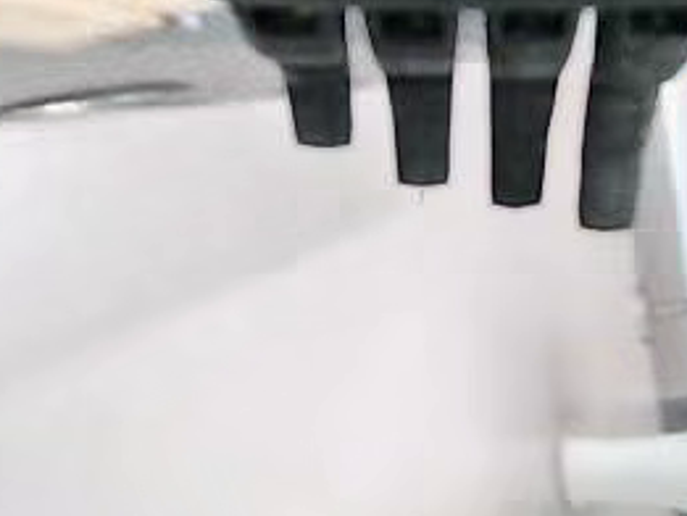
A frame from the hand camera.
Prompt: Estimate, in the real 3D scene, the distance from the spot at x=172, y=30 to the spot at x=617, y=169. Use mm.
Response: 412

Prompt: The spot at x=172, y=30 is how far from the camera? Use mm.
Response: 489

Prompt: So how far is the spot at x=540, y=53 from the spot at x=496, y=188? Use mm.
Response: 36

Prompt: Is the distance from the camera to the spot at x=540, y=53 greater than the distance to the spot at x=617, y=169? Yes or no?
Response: no

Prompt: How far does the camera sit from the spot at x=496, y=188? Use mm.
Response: 131

